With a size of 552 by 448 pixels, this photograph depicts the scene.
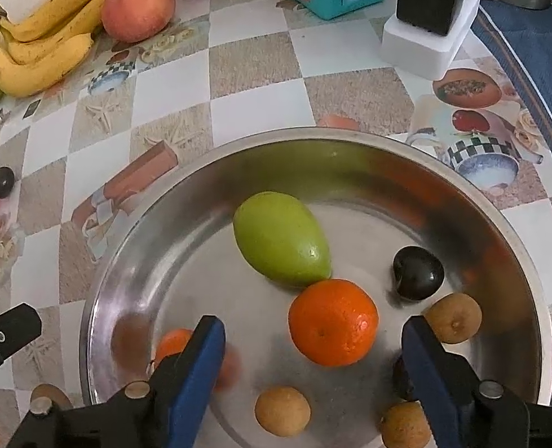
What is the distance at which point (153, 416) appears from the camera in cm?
6.9

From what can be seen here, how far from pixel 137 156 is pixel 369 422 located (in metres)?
0.224

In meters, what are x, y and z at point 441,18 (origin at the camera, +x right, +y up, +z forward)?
(0.101, 0.132, 0.173)

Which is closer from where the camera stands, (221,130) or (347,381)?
(347,381)

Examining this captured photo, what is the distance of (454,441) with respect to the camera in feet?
0.189

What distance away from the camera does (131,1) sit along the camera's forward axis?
0.790 feet

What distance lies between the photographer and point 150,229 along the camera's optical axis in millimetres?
180

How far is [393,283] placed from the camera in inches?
6.69

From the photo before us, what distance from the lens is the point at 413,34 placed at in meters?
0.193

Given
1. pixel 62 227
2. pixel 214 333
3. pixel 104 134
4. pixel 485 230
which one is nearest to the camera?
pixel 214 333

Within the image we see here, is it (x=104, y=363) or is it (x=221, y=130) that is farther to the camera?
(x=221, y=130)

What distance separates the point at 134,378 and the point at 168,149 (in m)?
0.149

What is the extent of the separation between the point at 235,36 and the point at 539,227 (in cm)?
26.6

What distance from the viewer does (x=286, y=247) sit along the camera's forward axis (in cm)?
15.6

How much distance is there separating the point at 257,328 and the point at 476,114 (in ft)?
0.635

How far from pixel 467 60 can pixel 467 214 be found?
146mm

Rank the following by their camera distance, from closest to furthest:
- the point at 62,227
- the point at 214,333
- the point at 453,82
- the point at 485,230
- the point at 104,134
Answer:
the point at 214,333, the point at 485,230, the point at 453,82, the point at 62,227, the point at 104,134

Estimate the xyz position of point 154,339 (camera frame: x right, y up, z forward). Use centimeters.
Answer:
(-7.1, -6.5, 18.2)

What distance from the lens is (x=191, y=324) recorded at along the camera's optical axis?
0.183 m

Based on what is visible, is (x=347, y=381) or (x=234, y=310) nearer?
(x=347, y=381)

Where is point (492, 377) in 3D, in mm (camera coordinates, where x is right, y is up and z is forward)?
(106, -77, 135)

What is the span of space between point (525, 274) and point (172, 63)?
0.948 feet

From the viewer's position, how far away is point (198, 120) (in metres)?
0.230
